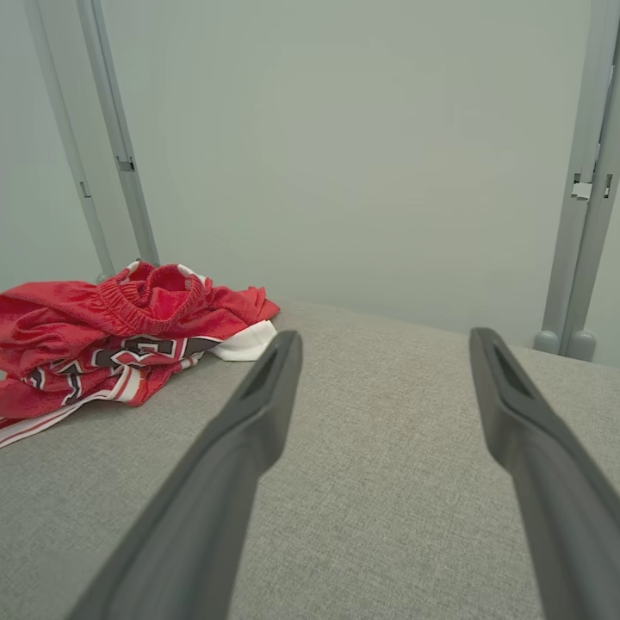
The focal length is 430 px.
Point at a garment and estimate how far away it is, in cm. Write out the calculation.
Position in the image: (77, 344)
Edge pixels: (30, 283), (79, 408)
Size in pixels = sqrt((79 - 30)^2 + (408 - 283)^2) = 134 px
Real size ≈ 10.8 cm
Depth = focal length * real size / size in pixels = 430 * 10.8 / 134 = 34.7 cm
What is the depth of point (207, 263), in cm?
99.7
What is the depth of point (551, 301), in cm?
69.4
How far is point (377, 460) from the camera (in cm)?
28.9
